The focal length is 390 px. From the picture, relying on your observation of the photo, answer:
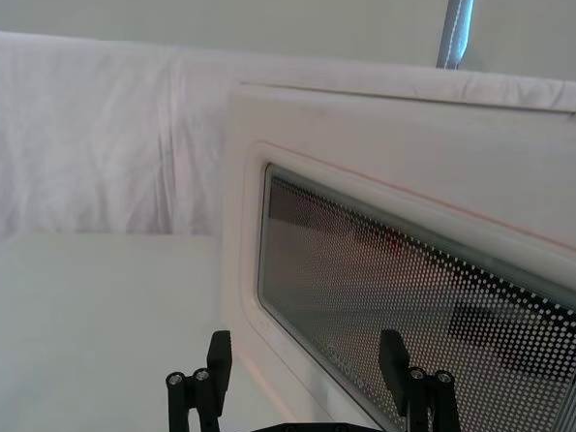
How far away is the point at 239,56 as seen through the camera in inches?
25.44

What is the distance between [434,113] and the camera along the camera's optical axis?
0.171 m

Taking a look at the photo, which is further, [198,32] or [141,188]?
[198,32]

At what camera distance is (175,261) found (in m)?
0.559

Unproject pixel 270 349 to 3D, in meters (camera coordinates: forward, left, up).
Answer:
(0.319, 0.015, -0.111)

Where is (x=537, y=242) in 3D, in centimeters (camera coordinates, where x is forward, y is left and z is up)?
(13.8, -9.0, -1.0)

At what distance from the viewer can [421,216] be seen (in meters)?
0.177

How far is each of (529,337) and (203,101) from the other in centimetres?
60.0

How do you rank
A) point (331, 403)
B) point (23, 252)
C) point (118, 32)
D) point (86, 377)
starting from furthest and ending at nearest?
point (118, 32), point (23, 252), point (86, 377), point (331, 403)

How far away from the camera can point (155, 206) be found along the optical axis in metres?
0.695

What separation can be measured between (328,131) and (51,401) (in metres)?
0.309

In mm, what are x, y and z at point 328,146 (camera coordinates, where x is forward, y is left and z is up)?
(223, -24, 40)

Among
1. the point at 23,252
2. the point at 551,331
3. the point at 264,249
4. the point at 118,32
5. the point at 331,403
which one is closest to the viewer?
the point at 551,331

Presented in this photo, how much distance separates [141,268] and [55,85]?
1.119 ft

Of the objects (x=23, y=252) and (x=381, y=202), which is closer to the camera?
(x=381, y=202)

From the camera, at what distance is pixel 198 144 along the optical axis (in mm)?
669

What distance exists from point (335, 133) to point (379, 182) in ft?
0.138

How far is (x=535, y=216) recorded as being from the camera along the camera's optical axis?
137 millimetres

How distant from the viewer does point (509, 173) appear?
0.142 m

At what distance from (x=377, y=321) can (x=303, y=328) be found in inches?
2.92

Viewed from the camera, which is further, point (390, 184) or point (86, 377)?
point (86, 377)

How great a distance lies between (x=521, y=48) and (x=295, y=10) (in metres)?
0.570

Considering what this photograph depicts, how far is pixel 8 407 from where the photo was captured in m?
0.302
